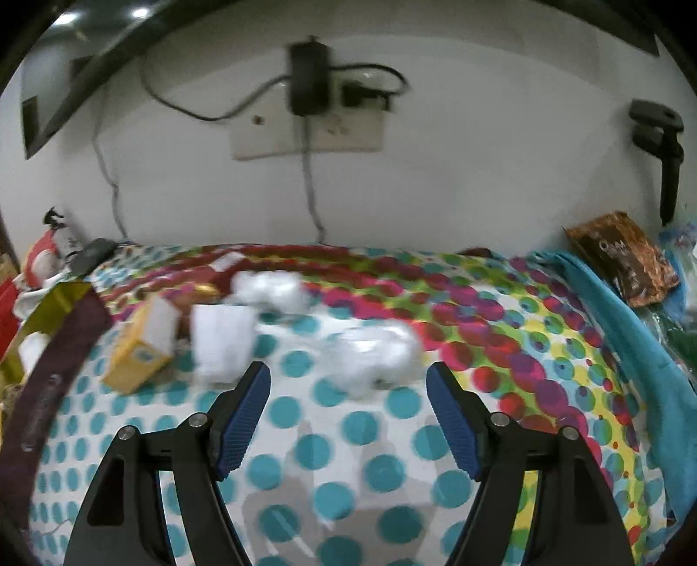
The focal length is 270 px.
- how far away is the folded white cloth at pixel (222, 344) from the black plug at pixel (309, 83)
No need to be exact.
- 8 inches
- Looking at this photo, is the surface at (155, 228) or the folded white cloth at pixel (222, 344) farther from where the picture was taken?
- The surface at (155, 228)
- From the camera, how far is the surface at (556, 287)? No need to be exact.
- 10 inches
- Which one is more in the foreground, the surface at (353, 407) or the surface at (283, 362)?
- The surface at (353, 407)
- How far is the black plug at pixel (309, 83) from where the picture was taken? No need to be exact.
- 7 inches
- camera to the surface at (155, 421) distance pls
No need to be exact.
- 6 inches
- Quick one: depth of the surface at (226, 396)? No need to be exact.
- 3 inches
